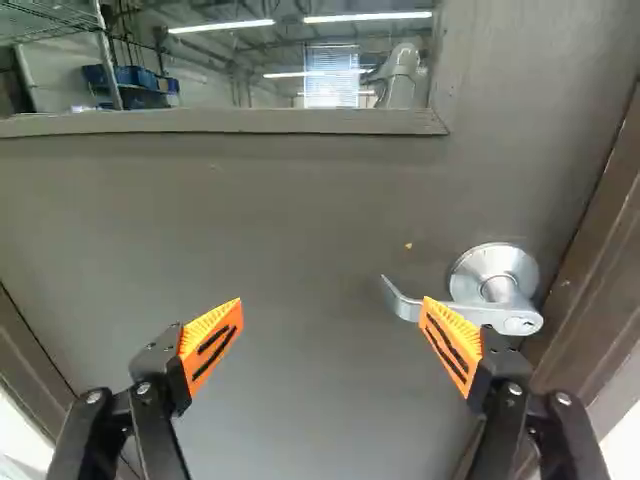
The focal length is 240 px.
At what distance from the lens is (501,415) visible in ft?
0.30

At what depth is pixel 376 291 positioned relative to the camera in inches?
11.51

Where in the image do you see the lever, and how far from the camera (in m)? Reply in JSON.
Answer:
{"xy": [472, 309], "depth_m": 0.205}

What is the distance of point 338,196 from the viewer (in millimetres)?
255

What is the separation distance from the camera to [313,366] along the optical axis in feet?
1.20

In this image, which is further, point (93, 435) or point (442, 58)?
point (442, 58)

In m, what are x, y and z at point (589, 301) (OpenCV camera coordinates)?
(0.237, 0.046, 0.209)

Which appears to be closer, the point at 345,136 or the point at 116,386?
the point at 345,136

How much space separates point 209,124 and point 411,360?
38.1 centimetres

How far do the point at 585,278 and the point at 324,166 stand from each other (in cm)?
26.6

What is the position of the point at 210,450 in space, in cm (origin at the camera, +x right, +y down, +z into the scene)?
(-26.8, 45.6, 53.5)

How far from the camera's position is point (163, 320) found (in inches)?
15.36

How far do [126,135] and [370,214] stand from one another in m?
0.30

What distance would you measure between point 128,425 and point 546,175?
0.34 m

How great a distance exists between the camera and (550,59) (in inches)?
6.98

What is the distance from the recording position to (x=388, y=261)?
0.896 feet

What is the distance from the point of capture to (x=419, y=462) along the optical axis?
1.373ft

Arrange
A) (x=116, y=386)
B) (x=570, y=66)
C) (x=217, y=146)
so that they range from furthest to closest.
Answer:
(x=116, y=386), (x=217, y=146), (x=570, y=66)
